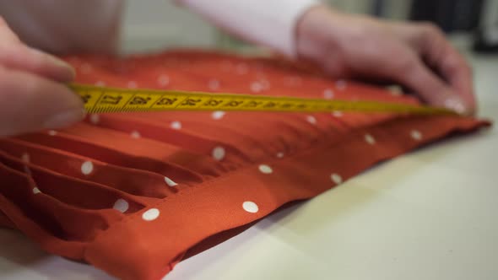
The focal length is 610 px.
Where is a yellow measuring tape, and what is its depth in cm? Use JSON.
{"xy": [228, 104], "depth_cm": 37.2}
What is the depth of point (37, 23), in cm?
54.4
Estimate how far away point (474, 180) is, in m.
0.404
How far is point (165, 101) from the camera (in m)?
0.345
